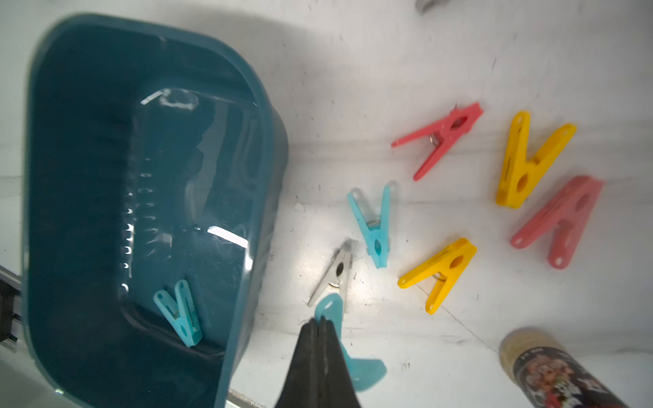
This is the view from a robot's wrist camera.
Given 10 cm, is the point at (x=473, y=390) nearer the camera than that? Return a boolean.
False

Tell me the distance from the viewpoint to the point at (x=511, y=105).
The range from the camera to the point at (x=511, y=105) is 15 cm.

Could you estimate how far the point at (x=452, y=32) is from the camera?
In camera coordinates, the point at (x=452, y=32) has a depth of 15 cm.

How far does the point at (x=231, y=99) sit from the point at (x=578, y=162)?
Straight-line distance, the point at (x=578, y=162) to the point at (x=231, y=99): 25 cm.

